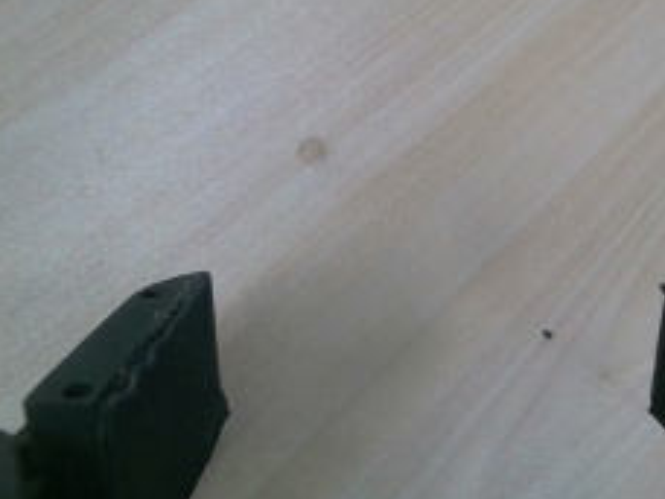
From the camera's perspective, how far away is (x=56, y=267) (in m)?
0.120

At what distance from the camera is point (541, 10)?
6.01 inches

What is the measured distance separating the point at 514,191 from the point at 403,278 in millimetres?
34

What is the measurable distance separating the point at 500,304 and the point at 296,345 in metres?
0.047

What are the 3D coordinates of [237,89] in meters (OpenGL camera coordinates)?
(-0.019, 0.033, -0.133)

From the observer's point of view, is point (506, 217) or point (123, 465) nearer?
point (123, 465)

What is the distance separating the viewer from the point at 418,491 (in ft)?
0.422

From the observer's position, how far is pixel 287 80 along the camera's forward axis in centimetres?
13.5

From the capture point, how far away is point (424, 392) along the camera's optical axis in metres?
0.132

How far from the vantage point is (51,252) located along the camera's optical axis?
120mm

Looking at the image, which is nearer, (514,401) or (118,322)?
(118,322)

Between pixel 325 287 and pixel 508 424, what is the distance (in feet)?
0.166

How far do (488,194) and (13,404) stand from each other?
0.104 m

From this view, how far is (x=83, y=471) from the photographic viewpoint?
0.065 metres

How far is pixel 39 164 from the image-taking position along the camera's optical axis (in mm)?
122

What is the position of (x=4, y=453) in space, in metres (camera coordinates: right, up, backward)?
(-0.033, -0.020, -0.065)

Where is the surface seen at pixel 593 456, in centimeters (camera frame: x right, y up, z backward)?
(6.0, -4.7, -13.9)

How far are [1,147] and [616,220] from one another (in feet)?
0.438

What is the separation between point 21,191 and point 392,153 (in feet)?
0.239

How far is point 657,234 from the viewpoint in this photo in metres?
0.152

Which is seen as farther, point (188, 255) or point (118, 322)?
point (188, 255)
